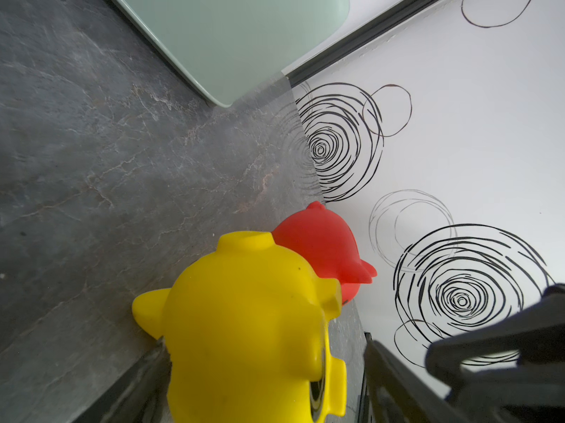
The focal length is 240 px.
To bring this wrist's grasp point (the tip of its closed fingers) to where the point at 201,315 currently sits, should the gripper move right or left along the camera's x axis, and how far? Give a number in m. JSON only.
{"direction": "left", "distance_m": 0.029}

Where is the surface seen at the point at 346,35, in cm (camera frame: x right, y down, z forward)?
(16.5, -42.9, 63.7)

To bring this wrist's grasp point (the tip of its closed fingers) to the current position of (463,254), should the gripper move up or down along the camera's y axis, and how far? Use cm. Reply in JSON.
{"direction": "down", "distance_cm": 4.5}

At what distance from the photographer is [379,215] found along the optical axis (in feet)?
2.18

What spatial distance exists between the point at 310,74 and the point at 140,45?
0.58 metres

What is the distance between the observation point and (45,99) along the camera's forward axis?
0.405ft

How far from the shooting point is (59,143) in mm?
124

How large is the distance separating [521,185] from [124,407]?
75.1 cm

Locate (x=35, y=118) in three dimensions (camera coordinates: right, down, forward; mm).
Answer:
(-131, -46, 117)

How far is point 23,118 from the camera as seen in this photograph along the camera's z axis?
0.11m

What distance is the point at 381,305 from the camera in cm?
67.4

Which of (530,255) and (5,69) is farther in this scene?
(530,255)

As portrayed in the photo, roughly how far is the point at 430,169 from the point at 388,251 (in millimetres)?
217

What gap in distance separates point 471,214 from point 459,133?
0.18m

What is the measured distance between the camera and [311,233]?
25.7 centimetres

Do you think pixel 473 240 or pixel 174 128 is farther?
pixel 473 240

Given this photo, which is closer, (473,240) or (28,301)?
(28,301)

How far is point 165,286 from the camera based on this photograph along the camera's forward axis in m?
0.16

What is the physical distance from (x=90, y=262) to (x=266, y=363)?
10.7cm

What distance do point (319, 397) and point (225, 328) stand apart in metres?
0.07

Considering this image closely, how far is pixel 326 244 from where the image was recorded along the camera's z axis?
0.824 feet

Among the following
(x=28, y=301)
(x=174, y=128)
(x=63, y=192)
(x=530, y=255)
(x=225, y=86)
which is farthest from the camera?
(x=530, y=255)

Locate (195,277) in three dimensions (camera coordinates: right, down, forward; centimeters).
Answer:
(-4.4, 3.1, 11.6)

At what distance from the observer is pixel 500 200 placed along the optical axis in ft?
1.86

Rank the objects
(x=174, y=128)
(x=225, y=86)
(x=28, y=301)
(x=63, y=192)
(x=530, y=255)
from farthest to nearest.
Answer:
(x=530, y=255) > (x=225, y=86) > (x=174, y=128) > (x=63, y=192) > (x=28, y=301)

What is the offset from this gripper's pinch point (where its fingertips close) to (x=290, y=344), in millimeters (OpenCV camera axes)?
(10, -1, 1)

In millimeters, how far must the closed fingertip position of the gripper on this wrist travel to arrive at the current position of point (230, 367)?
17
